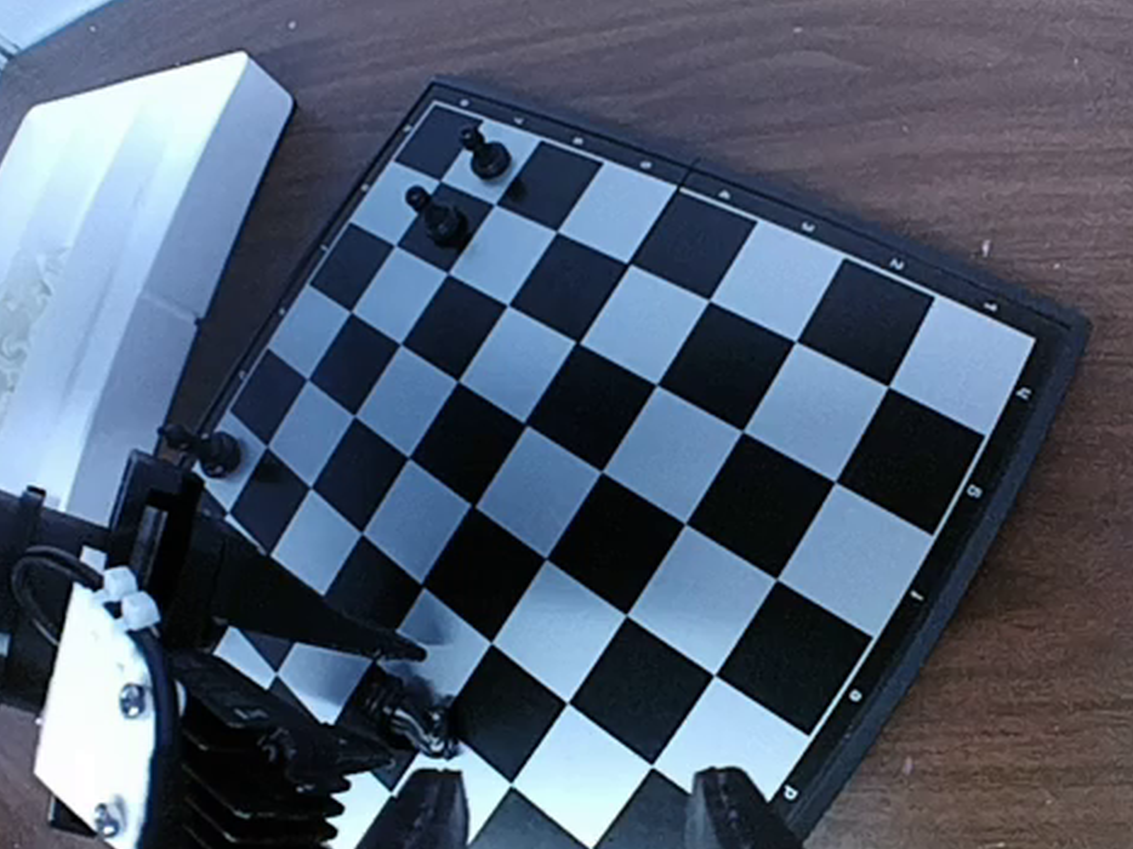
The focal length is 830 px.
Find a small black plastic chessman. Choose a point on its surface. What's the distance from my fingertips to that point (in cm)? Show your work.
Where the fingertips would meet: pixel (577, 810), depth ≈ 9.2 cm
Small black plastic chessman: pixel (445, 224), depth ≈ 30.5 cm
Ahead = object depth - fingertip depth = 30.5 - 9.2 = 21.3 cm
Right of the fingertips ≈ -4.6 cm
Down from the fingertips ≈ -10.9 cm
Total distance = √(ahead² + right² + down²) = √(21.3² + (-4.6)² + (-10.9)²) = 24.4 cm
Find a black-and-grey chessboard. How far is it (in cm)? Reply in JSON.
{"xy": [673, 454], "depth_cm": 24.3}
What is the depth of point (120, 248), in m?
0.432
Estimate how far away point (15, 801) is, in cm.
33.1
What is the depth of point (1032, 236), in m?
0.235
